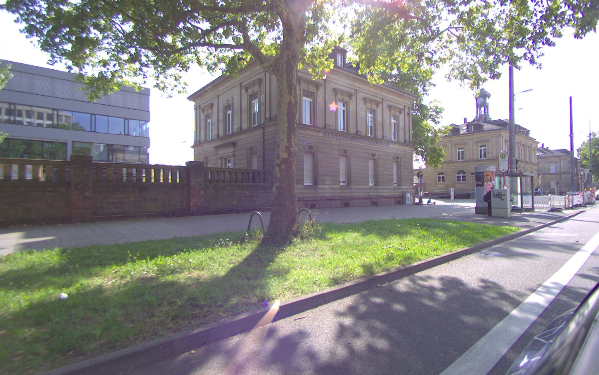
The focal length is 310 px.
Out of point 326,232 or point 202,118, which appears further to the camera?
point 202,118

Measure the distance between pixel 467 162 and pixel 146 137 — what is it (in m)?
50.5

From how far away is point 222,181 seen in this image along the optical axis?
54.7 ft

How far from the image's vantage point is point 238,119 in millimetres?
22193

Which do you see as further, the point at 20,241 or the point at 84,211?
the point at 84,211

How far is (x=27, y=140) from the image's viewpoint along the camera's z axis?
37724 millimetres

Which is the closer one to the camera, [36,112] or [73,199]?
[73,199]

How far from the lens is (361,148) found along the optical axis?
23.7 meters

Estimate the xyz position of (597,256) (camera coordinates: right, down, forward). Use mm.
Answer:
(6629, 1526, 6787)

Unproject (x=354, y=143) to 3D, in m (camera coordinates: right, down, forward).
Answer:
(4.39, -2.89, 23.16)

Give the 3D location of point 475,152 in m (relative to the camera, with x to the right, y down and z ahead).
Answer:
(28.96, -4.94, 49.88)

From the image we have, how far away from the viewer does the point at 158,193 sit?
14151 mm

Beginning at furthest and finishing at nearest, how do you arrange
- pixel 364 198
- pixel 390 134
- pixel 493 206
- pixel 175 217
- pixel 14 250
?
1. pixel 390 134
2. pixel 364 198
3. pixel 493 206
4. pixel 175 217
5. pixel 14 250

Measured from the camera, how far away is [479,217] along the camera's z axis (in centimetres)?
1563

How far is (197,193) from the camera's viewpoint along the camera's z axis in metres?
15.3

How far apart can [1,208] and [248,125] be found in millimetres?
13510

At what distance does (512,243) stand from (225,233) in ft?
26.8

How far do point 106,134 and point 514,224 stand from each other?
153 ft

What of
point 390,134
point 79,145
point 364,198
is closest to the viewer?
point 364,198

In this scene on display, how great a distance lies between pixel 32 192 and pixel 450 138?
2182 inches

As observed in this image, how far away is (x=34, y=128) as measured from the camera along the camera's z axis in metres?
37.6

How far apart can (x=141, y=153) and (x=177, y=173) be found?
35203 mm

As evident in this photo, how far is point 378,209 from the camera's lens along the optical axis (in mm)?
20251
